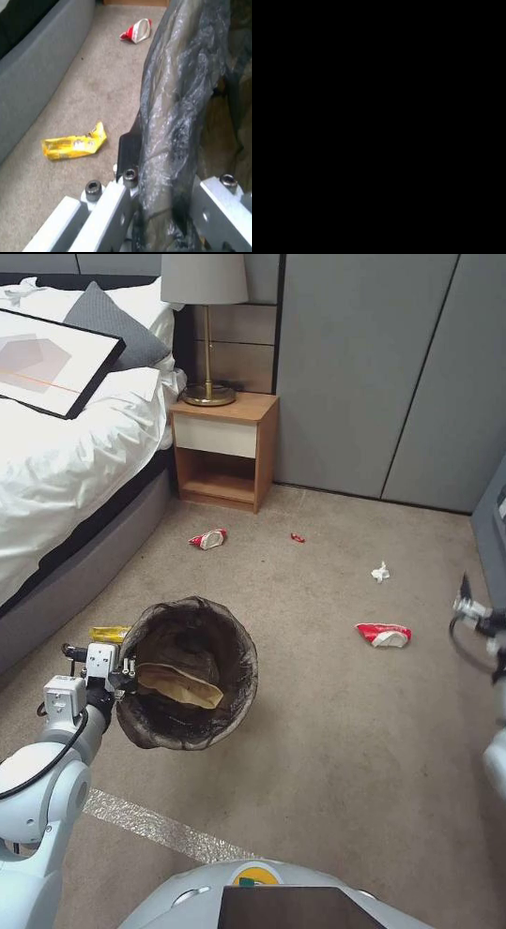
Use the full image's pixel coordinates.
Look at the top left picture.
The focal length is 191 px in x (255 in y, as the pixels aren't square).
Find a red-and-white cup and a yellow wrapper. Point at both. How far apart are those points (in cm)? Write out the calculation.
Red-and-white cup: at (138, 31), depth ≈ 91.5 cm
Yellow wrapper: at (75, 145), depth ≈ 59.7 cm
Gap in the image plane ≈ 43.6 cm
Depth gap = 91.5 - 59.7 = 31.8 cm
Straight-line distance = √(gap in the image plane² + depth gap²) = √(43.6² + 31.8²) = 54.0 cm
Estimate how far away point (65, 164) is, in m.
0.590
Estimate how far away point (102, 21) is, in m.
1.081
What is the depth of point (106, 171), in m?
0.561
